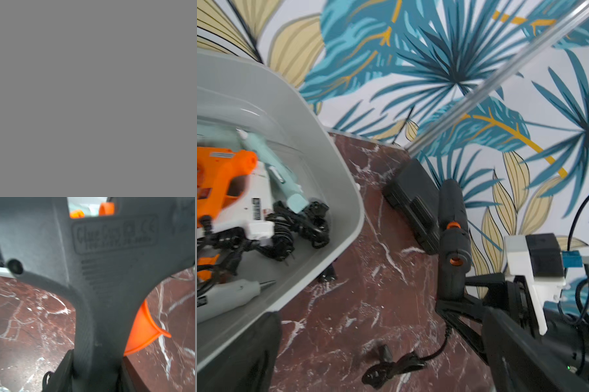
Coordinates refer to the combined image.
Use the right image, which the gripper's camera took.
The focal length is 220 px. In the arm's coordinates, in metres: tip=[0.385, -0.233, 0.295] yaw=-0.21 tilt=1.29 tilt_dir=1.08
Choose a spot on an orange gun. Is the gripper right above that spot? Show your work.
Orange gun: pixel (217, 177)
Where the gripper would land: (212, 365)
Offset right in the image ≈ -0.085 m (as if seen from straight overhead; perspective puts the point's pixel right of the landing spot)
Offset up in the image ≈ 0.157 m
Image right, in the arm's axes = (cos(yaw), sin(yaw)) = (cos(-0.21), sin(-0.21)) = (0.978, -0.208)
Image up, in the arm's axes = (-sin(yaw), cos(yaw)) = (0.208, 0.978)
Move = offset right × image right + offset up × image up = -0.085 × (0.978, -0.208) + 0.157 × (0.208, 0.978) = (-0.050, 0.171) m
Target = tip + move = (0.385, -0.233) + (-0.050, 0.171) = (0.335, -0.062) m
Length of the move = √((-0.050)² + 0.171²) = 0.178 m
Lined up (within 0.02 m)? 0.178 ≥ 0.02, so no
